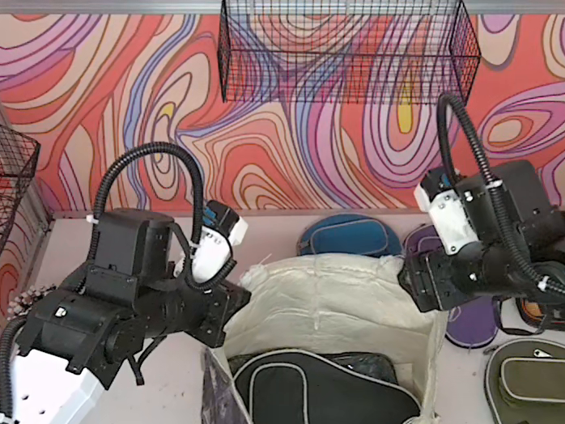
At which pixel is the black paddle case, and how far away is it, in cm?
(319, 418), 83.4 cm
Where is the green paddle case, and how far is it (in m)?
(536, 380), 0.981 m
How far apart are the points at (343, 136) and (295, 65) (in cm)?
17.1
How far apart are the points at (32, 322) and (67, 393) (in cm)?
7.4
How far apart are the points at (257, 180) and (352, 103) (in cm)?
24.7
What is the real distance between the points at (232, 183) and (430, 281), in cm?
66.9
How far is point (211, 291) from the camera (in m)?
0.623
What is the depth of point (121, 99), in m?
1.061
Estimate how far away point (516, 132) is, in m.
1.127
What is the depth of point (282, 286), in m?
0.775
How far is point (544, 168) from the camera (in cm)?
119.5
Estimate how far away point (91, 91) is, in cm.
104.5
